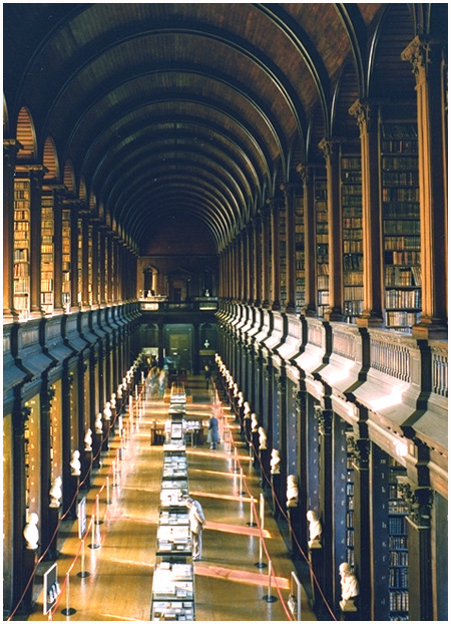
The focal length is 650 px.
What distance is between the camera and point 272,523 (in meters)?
14.1

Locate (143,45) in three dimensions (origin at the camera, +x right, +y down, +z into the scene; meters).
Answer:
(-2.02, -6.57, 15.95)

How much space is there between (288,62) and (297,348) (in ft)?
19.4

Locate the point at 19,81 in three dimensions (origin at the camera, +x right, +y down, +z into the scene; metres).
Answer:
(-3.44, -3.84, 10.80)

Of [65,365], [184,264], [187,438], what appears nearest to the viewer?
[65,365]

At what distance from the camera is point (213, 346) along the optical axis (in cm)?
4381

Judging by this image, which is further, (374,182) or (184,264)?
(184,264)

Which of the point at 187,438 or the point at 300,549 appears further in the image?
the point at 187,438

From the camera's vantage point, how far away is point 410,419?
19.5ft

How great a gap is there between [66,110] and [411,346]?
1226 cm

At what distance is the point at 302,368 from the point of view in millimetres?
11602

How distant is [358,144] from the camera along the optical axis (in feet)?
36.2

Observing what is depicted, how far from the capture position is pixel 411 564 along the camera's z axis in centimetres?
592

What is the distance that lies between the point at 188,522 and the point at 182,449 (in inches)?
224

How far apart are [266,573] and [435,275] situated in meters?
7.10

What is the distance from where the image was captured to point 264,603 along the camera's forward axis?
9.84 meters

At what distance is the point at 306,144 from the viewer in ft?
42.1

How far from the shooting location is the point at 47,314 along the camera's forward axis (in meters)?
15.1

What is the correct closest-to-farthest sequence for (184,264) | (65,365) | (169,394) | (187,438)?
(65,365) → (187,438) → (169,394) → (184,264)

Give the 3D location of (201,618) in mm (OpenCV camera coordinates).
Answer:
(-341, 4436, 9367)

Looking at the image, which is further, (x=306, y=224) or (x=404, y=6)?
(x=306, y=224)

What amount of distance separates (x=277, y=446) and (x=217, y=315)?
81.1 ft

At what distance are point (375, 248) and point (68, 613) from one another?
6.88m
